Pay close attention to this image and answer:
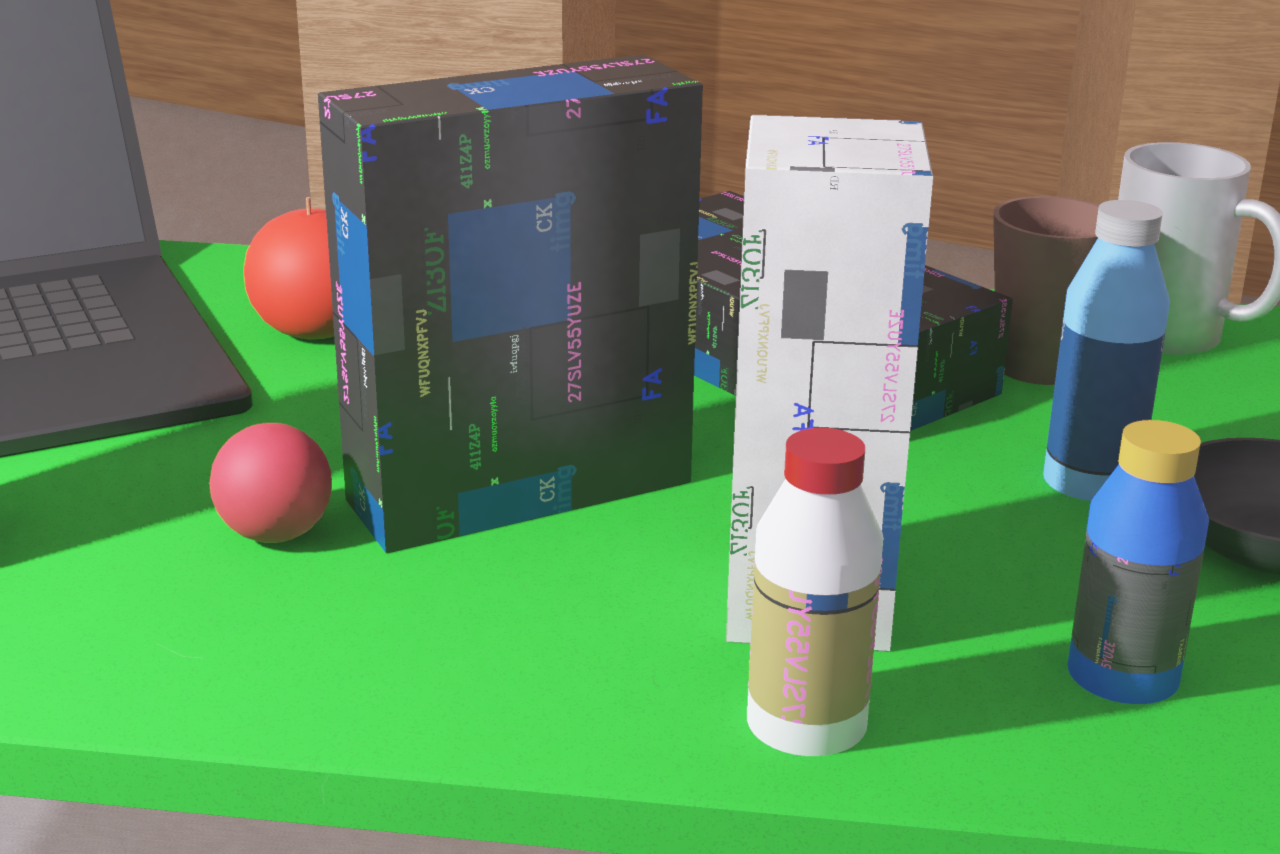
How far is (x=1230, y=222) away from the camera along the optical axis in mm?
1027

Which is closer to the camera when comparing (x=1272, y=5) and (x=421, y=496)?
(x=421, y=496)

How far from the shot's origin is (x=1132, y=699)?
2.396ft

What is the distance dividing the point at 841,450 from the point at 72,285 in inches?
24.53

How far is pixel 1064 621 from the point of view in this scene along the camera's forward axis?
78.8 centimetres

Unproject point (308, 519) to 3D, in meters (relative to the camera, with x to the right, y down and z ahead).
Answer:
(-0.155, 0.043, 0.823)

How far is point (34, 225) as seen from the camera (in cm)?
112.1

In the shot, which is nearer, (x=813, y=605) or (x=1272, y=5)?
(x=813, y=605)

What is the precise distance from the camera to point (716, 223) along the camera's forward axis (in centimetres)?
107.7

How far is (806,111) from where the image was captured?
3.69 metres

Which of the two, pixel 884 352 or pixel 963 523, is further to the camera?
pixel 963 523

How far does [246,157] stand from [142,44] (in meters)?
0.60

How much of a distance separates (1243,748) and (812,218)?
0.27 meters

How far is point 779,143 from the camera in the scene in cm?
70.0

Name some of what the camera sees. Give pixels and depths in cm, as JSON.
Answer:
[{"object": "ball", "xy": [271, 482], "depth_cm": 80.7}, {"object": "mug", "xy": [1199, 235], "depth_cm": 102.3}]

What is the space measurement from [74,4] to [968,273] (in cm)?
256.2

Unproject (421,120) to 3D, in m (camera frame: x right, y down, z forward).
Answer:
(-0.093, -0.131, 0.752)

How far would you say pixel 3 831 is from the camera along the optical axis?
193.4 centimetres
